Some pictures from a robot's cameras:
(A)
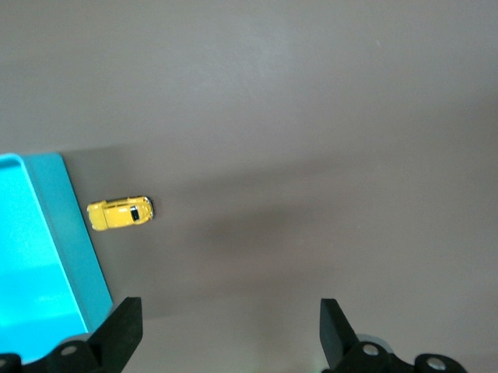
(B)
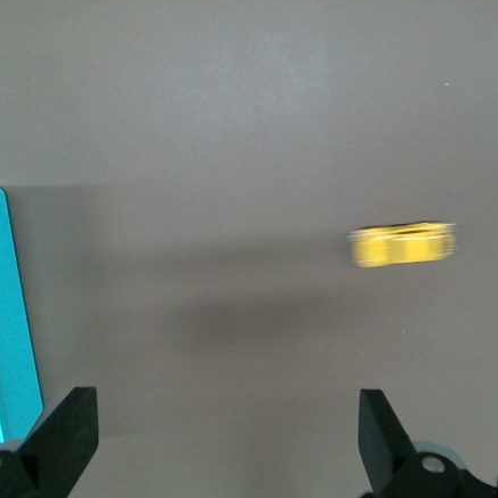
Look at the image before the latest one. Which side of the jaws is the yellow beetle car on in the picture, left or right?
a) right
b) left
b
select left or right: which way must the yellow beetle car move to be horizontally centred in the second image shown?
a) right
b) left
b
